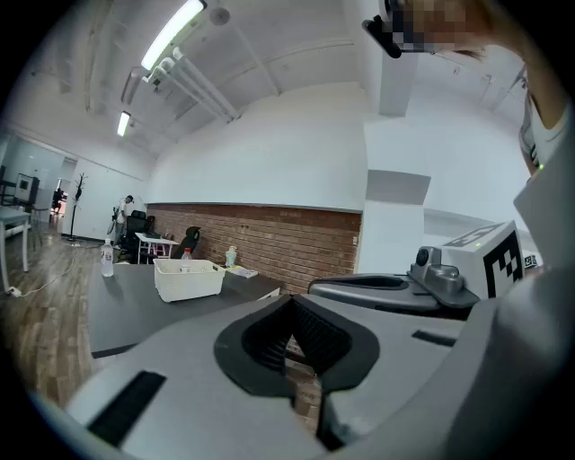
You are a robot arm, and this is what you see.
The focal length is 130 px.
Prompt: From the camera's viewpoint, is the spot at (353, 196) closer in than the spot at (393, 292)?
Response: no

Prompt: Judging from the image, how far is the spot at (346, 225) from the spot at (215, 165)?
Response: 178.6 centimeters

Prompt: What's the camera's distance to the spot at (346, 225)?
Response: 106.5 centimeters

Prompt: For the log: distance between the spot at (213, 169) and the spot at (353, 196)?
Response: 175.3 centimeters

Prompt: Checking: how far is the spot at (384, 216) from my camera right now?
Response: 78.9 centimeters

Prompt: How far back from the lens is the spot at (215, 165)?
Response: 163.1 centimeters

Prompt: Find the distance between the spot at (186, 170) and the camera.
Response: 197.5 centimeters

